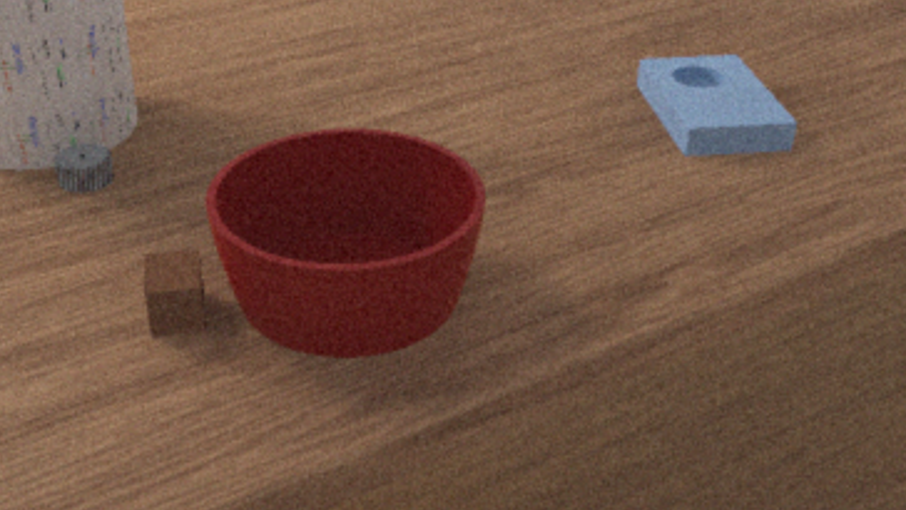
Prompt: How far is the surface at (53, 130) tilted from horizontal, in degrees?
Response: Approx. 89°.

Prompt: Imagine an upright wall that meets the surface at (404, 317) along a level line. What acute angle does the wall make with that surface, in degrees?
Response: Approx. 13°.

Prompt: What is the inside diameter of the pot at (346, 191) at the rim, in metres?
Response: Approx. 0.14 meters.

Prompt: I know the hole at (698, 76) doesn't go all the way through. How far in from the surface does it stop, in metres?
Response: Approx. 0.01 meters.

